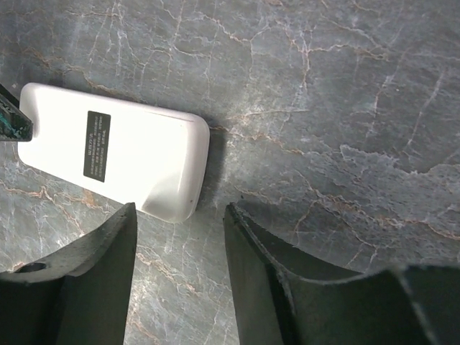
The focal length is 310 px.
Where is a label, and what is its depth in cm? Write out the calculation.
Position in the image: (97, 145)
Endpoints: (93, 179), (99, 113)
Size in pixels = sqrt((99 - 93)**2 + (179 - 113)**2) = 66 px
Real size ~ 3.6 cm
Depth = focal length * real size / size in pixels = 310 * 3.6 / 66 = 16.9 cm
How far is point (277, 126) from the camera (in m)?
0.137
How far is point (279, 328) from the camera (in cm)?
6.4
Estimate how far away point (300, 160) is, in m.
0.135
